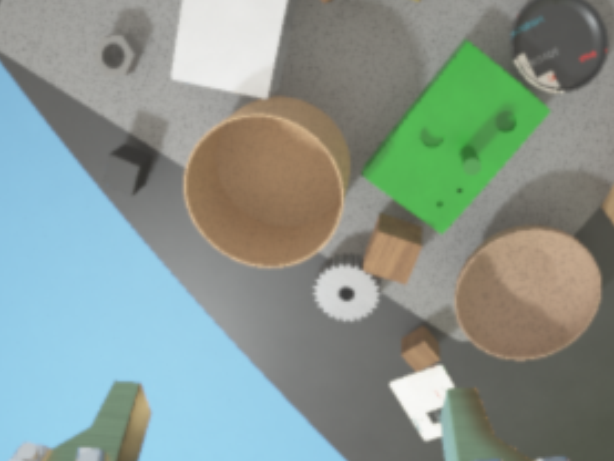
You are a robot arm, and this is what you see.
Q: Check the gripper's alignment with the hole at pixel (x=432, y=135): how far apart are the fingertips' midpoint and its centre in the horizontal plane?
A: 0.046 metres.
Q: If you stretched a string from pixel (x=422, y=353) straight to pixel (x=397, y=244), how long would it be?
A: 0.112 metres.
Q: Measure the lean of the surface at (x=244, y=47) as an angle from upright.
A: 90 degrees.
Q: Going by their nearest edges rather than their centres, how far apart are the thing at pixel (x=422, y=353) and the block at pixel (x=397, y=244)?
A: 0.064 metres.
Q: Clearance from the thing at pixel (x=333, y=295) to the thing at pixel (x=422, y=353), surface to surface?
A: 0.047 metres.
